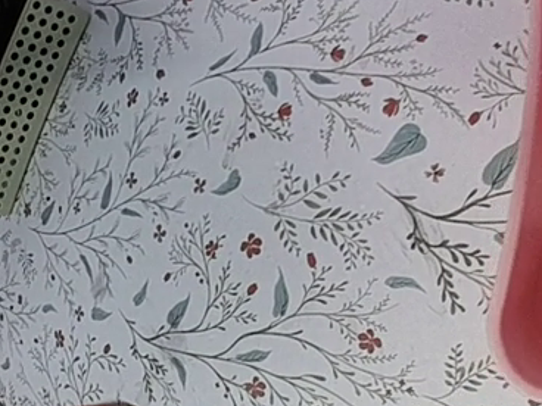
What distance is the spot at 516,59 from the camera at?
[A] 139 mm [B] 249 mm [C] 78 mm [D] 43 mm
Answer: B
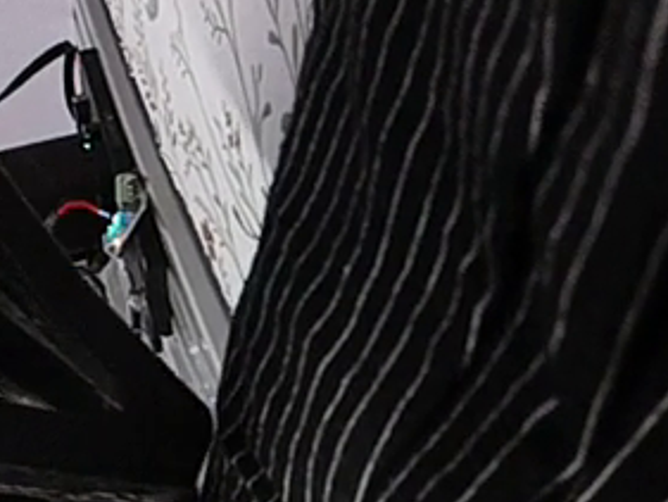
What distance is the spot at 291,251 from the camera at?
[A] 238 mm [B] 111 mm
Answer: B
